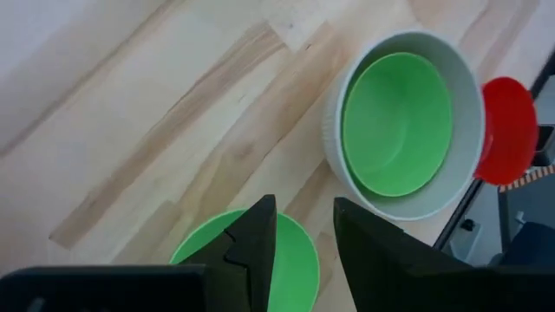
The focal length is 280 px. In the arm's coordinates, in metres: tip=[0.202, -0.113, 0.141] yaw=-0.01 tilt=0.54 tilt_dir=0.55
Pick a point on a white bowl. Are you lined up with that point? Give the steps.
White bowl: pixel (413, 207)
Spot straight below the gripper: (219, 171)
Error right in the picture ≈ 0.144 m
Error up in the picture ≈ -0.032 m
Picture right, in the arm's axes = (cos(yaw), sin(yaw)) = (cos(-0.01), sin(-0.01)) = (1.000, -0.010)
Picture up, in the arm's axes = (-sin(yaw), cos(yaw)) = (0.010, 1.000)
Move = error right × picture right + error up × picture up = 0.144 × (1.000, -0.010) + (-0.032) × (0.010, 1.000) = (0.144, -0.033) m
Target = tip + move = (0.202, -0.113) + (0.144, -0.033) = (0.346, -0.146) m
Distance to move = √(0.144² + (-0.033)²) = 0.148 m
Lined up (within 0.02 m)? 0.148 ≥ 0.02, so no
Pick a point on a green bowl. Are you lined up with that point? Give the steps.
Green bowl: pixel (397, 115)
Spot straight below the gripper: (219, 171)
Error right in the picture ≈ 0.177 m
Error up in the picture ≈ 0.049 m
Picture right, in the arm's axes = (cos(yaw), sin(yaw)) = (cos(-0.01), sin(-0.01)) = (1.000, -0.010)
Picture up, in the arm's axes = (-sin(yaw), cos(yaw)) = (0.010, 1.000)
Move = error right × picture right + error up × picture up = 0.177 × (1.000, -0.010) + 0.049 × (0.010, 1.000) = (0.177, 0.047) m
Target = tip + move = (0.202, -0.113) + (0.177, 0.047) = (0.379, -0.066) m
Distance to move = √(0.177² + 0.047²) = 0.183 m
Lined up (within 0.02 m)? 0.183 ≥ 0.02, so no
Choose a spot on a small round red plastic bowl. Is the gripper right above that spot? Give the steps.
Small round red plastic bowl: pixel (512, 121)
Spot straight below the gripper: (219, 171)
Error right in the picture ≈ 0.345 m
Error up in the picture ≈ 0.044 m
Picture right, in the arm's axes = (cos(yaw), sin(yaw)) = (cos(-0.01), sin(-0.01)) = (1.000, -0.010)
Picture up, in the arm's axes = (-sin(yaw), cos(yaw)) = (0.010, 1.000)
Move = error right × picture right + error up × picture up = 0.345 × (1.000, -0.010) + 0.044 × (0.010, 1.000) = (0.345, 0.041) m
Target = tip + move = (0.202, -0.113) + (0.345, 0.041) = (0.547, -0.072) m
Distance to move = √(0.345² + 0.041²) = 0.347 m
Lined up (within 0.02 m)? 0.347 ≥ 0.02, so no
